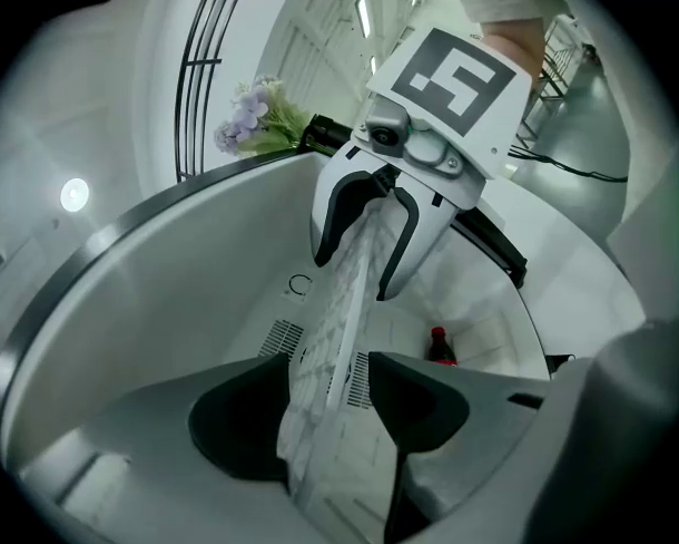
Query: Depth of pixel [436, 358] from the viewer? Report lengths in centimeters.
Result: Roughly 26.9 centimeters from the viewpoint.
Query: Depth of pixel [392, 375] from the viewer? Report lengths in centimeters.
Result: Roughly 7.0 centimeters from the viewpoint.
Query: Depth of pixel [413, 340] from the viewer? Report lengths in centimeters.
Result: Roughly 31.9 centimeters from the viewpoint.
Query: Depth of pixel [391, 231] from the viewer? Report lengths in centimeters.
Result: Roughly 24.8 centimeters from the viewpoint.
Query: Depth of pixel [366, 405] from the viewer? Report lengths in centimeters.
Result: Roughly 21.7 centimeters from the viewpoint.
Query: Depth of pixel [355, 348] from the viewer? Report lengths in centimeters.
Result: Roughly 26.8 centimeters from the viewpoint.
